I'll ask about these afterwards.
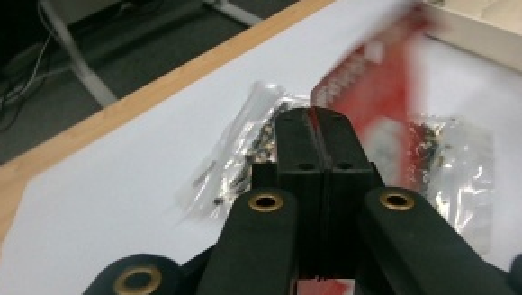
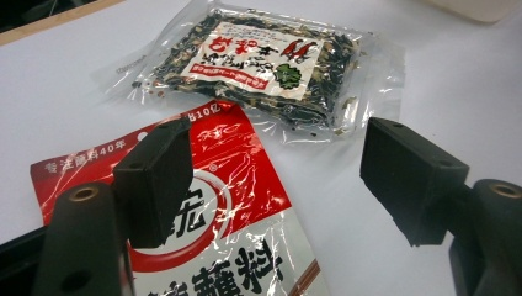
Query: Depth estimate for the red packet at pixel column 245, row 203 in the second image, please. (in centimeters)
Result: About 17.8 centimetres
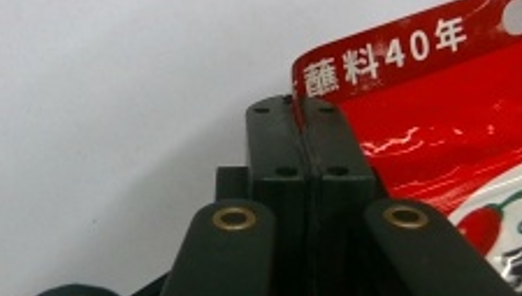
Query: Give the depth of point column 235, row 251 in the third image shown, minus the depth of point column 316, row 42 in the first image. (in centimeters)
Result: -47.7 centimetres
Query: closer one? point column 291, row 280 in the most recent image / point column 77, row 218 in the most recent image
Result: Point column 291, row 280 in the most recent image
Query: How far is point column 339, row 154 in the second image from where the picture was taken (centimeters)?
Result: About 21.7 centimetres
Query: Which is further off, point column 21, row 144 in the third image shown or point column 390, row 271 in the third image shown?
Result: Point column 21, row 144 in the third image shown
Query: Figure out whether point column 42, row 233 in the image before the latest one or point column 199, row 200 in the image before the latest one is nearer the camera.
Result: Point column 42, row 233 in the image before the latest one
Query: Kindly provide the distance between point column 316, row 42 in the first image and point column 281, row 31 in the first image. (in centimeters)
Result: About 7.8 centimetres
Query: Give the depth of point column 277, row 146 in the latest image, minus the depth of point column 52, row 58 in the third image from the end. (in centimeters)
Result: -183.2 centimetres
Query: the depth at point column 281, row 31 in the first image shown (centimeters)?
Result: About 60.4 centimetres
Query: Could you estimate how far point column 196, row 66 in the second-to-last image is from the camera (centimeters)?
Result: About 25.9 centimetres
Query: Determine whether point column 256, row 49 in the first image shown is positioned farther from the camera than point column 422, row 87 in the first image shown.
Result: Yep
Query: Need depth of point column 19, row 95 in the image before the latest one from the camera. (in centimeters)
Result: About 26.3 centimetres
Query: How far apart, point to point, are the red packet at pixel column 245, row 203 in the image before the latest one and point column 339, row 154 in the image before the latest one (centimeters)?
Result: About 8.9 centimetres
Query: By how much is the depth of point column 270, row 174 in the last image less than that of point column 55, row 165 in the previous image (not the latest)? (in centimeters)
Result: 10.2 centimetres
